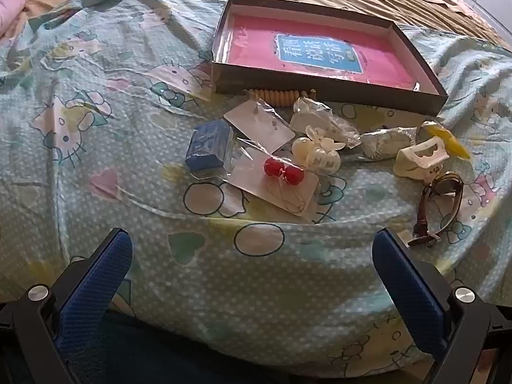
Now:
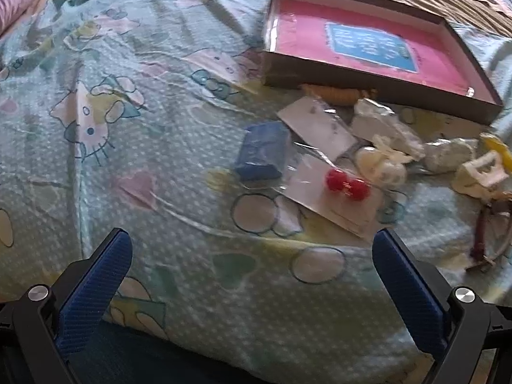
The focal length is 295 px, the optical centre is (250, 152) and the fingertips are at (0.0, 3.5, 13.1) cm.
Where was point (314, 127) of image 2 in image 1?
[256, 125]
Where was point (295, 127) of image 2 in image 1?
[239, 126]
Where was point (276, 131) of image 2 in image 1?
[218, 128]
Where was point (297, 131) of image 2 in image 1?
[240, 128]
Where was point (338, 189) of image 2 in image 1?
[276, 175]
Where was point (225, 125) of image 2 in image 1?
[179, 128]
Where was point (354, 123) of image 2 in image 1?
[293, 119]
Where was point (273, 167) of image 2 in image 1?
[215, 156]
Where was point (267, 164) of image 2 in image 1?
[209, 155]
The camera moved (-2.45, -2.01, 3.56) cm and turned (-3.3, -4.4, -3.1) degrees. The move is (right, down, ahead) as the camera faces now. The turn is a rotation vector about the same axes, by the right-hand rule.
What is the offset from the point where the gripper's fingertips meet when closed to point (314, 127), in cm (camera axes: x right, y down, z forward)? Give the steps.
Match in image 1: (256, 125)
Lens distortion: small
Corrected for the turn = (256, 125) rotated by (3.3, 4.4, 3.1) degrees = (281, 109)
Parallax in x = 281 - 314 = -33 px
Pixels from centre = 281 - 250 = 31 px
Depth = (focal length × move right - pixels from centre × move ahead) / parallax = (295 × (-2.45) - 31 × 3.56) / (-33) = (-722.75 - 110.36) / (-33) = -833.11 / (-33) = 25.2 cm
Right of the camera = (x - centre x) × depth / focal length = (314 - 250) × 25.2 / 295 = 5.5 cm
Down from the camera = (y - centre y) × depth / focal length = (127 - 152) × 25.2 / 295 = -2.1 cm
From the fingertips = (right, down, depth) - fingertips = (5.5, -2.1, 25.2) - (0.0, 3.5, 13.1) = (5.5, -5.6, 12.1) cm
Would the fingertips close on that exact spot? no
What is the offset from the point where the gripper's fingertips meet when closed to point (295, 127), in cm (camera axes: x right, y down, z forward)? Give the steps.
Match in image 1: (239, 126)
Lens distortion: small
Corrected for the turn = (239, 126) rotated by (3.3, 4.4, 3.1) degrees = (264, 109)
Parallax in x = 264 - 295 = -31 px
Pixels from centre = 264 - 250 = 14 px
Depth = (focal length × move right - pixels from centre × move ahead) / parallax = (295 × (-2.45) - 14 × 3.56) / (-31) = (-722.75 - 49.84) / (-31) = -772.59 / (-31) = 24.9 cm
Right of the camera = (x - centre x) × depth / focal length = (295 - 250) × 24.9 / 295 = 3.8 cm
Down from the camera = (y - centre y) × depth / focal length = (127 - 152) × 24.9 / 295 = -2.1 cm
From the fingertips = (right, down, depth) - fingertips = (3.8, -2.1, 24.9) - (0.0, 3.5, 13.1) = (3.8, -5.6, 11.8) cm
Would the fingertips close on that exact spot? no
